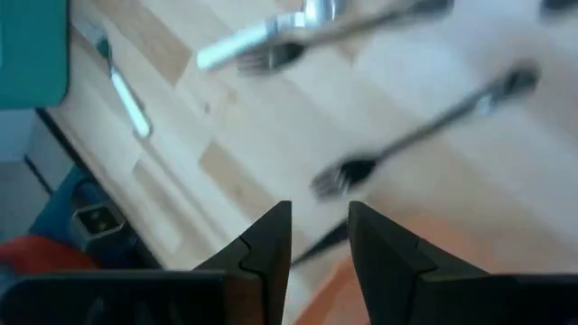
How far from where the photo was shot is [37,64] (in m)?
0.356

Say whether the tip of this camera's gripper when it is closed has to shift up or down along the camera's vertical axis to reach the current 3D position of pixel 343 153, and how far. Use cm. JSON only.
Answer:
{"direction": "up", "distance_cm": 2.7}

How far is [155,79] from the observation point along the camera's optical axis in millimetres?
329

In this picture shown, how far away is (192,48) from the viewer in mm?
301

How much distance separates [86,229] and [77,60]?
0.230 metres

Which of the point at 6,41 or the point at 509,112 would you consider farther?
the point at 6,41

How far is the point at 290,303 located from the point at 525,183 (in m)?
0.217

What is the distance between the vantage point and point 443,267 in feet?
0.200

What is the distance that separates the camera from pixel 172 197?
333 mm

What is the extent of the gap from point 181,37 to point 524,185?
32.8cm

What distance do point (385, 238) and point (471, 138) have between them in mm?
166

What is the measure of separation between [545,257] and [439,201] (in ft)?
0.231

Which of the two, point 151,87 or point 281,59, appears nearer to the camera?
point 281,59

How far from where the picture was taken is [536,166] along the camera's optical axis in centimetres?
18.6

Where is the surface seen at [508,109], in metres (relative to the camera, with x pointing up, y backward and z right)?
(0.035, -0.189, 0.142)

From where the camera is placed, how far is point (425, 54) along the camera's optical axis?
0.684 ft

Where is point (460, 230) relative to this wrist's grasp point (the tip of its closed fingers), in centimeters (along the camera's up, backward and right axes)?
(-3.0, -10.0, 11.0)

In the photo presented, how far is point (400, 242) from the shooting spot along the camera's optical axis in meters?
0.073

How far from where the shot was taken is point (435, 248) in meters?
0.070

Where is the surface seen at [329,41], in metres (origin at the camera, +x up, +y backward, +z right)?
(0.100, -0.238, 0.030)

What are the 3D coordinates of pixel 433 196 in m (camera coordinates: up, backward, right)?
(-0.024, -0.215, 0.105)

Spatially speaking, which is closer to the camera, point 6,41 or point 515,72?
point 515,72

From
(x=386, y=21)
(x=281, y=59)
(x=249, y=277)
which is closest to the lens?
(x=249, y=277)

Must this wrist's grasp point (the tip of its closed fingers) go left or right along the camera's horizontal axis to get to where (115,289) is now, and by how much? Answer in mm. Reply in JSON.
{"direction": "left", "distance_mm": 32}

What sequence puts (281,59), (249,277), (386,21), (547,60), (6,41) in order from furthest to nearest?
(6,41)
(281,59)
(386,21)
(547,60)
(249,277)

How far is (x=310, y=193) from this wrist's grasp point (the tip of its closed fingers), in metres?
0.150

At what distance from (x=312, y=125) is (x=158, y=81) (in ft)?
0.636
